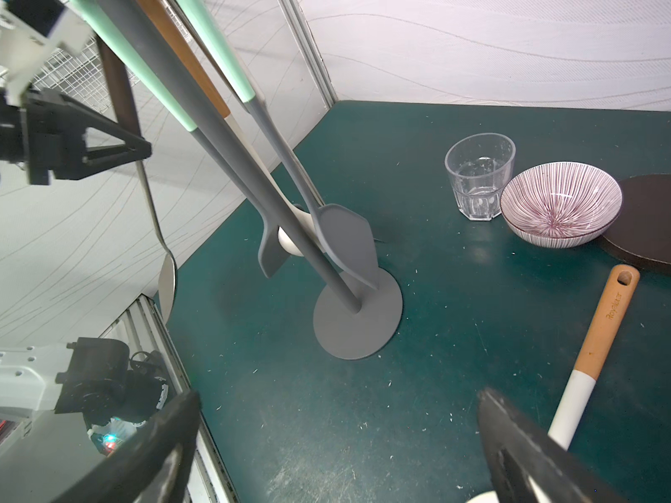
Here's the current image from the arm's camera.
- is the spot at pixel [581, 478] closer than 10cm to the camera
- yes
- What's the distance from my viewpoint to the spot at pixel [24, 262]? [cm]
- approx. 54.8cm
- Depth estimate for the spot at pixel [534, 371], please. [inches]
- approx. 11.7in
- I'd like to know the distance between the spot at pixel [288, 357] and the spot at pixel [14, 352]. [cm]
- approx. 32.9cm
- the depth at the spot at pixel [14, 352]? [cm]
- approx. 34.1cm
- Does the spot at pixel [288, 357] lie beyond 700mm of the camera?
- no
